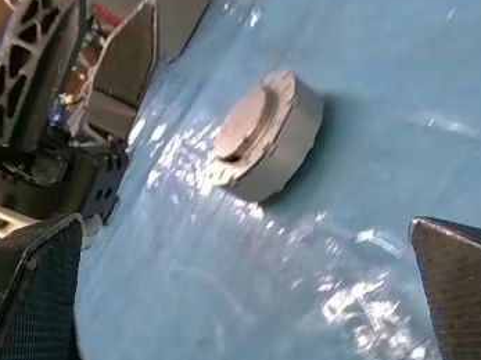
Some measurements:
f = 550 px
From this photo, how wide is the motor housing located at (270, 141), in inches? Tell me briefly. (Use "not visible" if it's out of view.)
The span of the motor housing located at (270, 141) from edge to edge is 3.4 in.
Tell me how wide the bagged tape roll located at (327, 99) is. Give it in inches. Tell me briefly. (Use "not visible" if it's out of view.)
not visible
